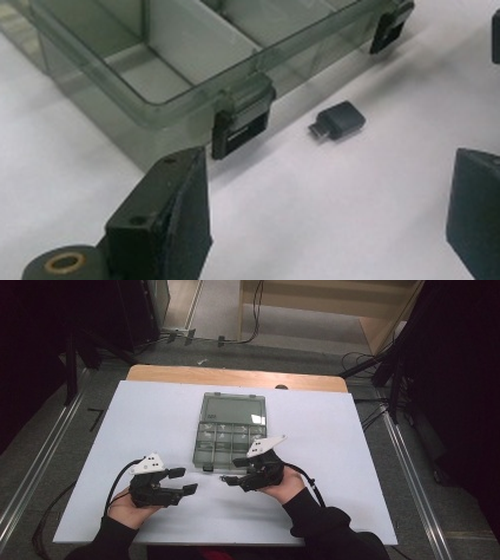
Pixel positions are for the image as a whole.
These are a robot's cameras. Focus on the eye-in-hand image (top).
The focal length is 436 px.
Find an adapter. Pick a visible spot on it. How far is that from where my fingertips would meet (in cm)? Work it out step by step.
Where the fingertips would meet: at (325, 181), depth ≈ 11.2 cm
Adapter: at (338, 118), depth ≈ 19.7 cm
Forward = object depth − fingertip depth = 19.7 − 11.2 = 8.5 cm
Right of the fingertips ≈ 1.4 cm
Down from the fingertips ≈ -2.7 cm
Total distance = √(forward² + right² + down²) = √(8.5² + 1.4² + (-2.7)²) = 9.0 cm
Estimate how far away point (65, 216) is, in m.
0.146
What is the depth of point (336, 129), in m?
0.194
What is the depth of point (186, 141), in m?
0.162
